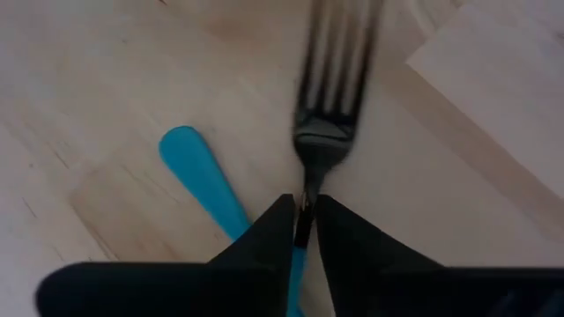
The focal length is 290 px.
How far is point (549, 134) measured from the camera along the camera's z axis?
0.100m

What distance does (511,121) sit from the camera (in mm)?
101

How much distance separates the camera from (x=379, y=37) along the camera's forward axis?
0.350 feet

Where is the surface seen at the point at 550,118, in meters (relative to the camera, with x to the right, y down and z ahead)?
(0.095, -0.015, 0.100)

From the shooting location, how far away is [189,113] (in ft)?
0.355

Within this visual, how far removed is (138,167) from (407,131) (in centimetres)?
9.9

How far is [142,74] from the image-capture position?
111mm

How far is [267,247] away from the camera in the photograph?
6.5 cm

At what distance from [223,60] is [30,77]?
7.9cm

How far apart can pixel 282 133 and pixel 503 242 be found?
0.085 m

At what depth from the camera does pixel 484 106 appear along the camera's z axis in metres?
0.102

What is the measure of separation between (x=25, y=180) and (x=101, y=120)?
1.50 inches

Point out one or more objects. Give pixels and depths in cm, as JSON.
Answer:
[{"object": "blue-handled fork", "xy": [325, 98], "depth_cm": 10.2}]

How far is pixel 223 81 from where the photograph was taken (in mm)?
109

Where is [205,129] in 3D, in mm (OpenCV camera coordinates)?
(-29, -12, 107)
